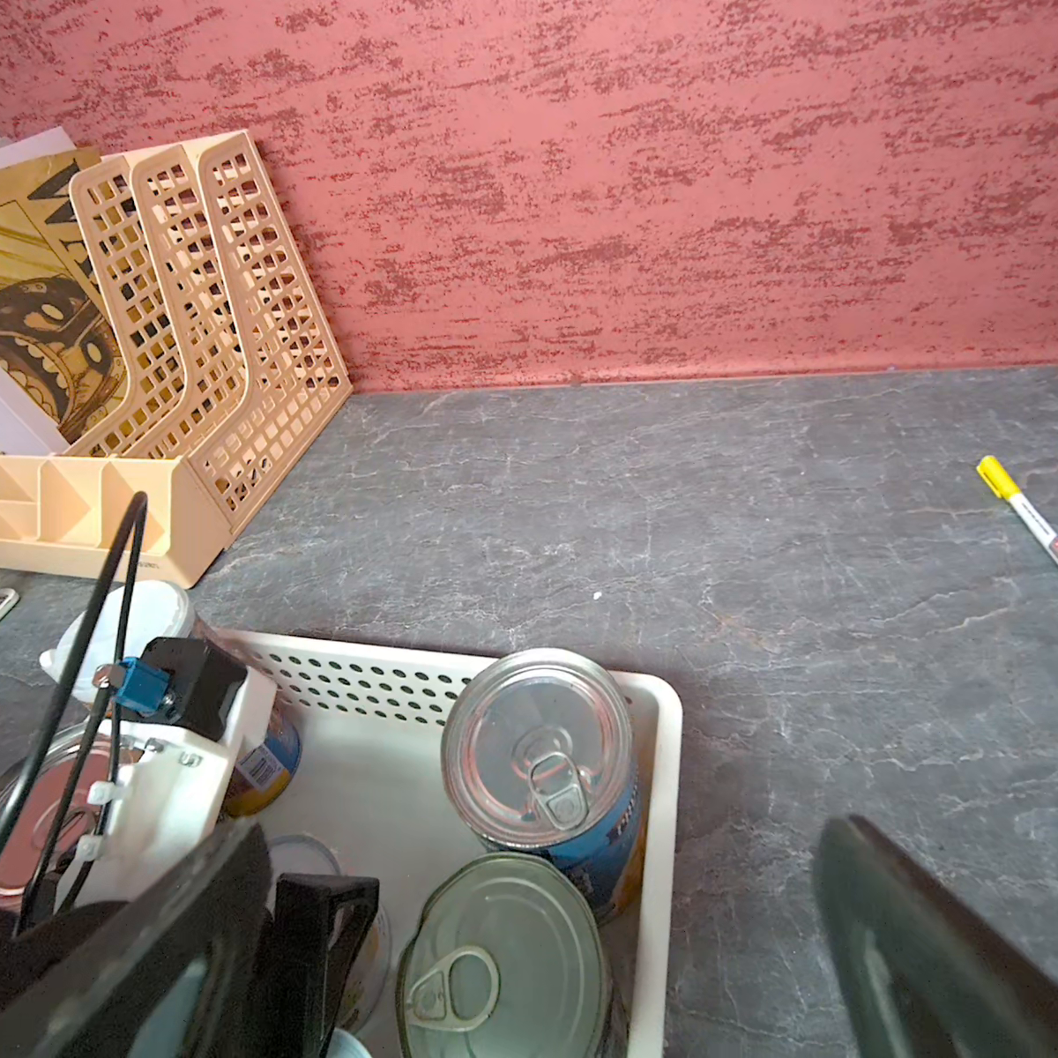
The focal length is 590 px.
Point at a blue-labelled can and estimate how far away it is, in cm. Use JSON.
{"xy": [539, 751], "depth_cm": 25.8}
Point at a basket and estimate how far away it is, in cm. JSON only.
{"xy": [368, 699], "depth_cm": 38.0}
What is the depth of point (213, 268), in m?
0.642
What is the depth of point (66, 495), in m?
0.584
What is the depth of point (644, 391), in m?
0.635
